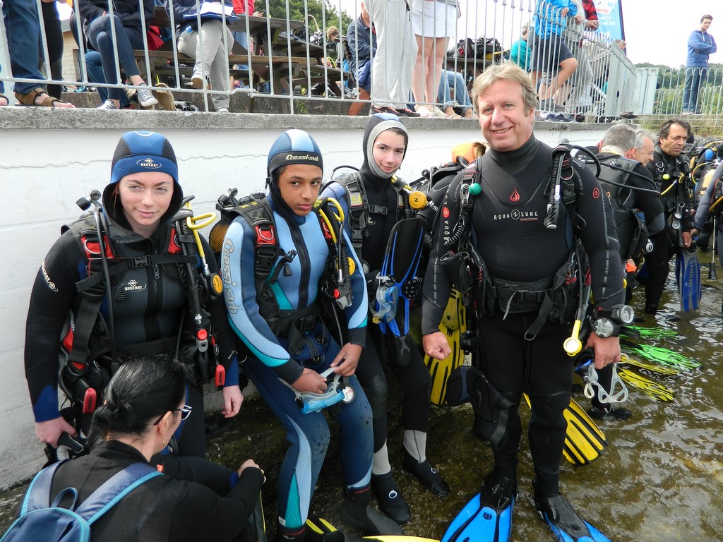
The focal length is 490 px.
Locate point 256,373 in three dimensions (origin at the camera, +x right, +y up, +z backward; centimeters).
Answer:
(-53, -52, -245)

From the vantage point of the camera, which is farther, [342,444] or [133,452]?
[342,444]

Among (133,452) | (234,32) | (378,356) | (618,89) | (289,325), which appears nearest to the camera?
(133,452)

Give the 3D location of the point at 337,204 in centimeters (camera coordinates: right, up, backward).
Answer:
(-13, 35, -257)

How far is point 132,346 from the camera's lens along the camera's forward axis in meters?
2.03

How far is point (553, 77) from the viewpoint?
6.96m

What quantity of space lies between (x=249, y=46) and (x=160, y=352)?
2086 mm

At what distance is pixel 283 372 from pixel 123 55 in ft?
7.91

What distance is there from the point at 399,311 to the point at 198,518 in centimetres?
169

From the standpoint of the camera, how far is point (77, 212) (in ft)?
8.04

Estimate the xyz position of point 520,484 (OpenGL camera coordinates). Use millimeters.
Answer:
(972, -1303, -2969)

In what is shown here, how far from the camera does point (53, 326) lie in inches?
75.2

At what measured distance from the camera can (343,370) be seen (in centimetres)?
245

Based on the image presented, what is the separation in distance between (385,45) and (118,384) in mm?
3659

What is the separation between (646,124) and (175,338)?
52.2ft

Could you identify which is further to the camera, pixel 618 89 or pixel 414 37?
pixel 618 89

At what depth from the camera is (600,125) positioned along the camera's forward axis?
8.55 meters

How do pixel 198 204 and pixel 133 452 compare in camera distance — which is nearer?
pixel 133 452

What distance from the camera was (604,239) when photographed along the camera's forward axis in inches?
91.6

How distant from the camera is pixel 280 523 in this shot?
236cm

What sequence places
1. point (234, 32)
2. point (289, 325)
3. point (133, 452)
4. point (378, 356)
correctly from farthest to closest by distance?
point (234, 32) → point (378, 356) → point (289, 325) → point (133, 452)

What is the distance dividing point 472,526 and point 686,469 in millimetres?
1531

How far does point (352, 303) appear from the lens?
2.52 meters
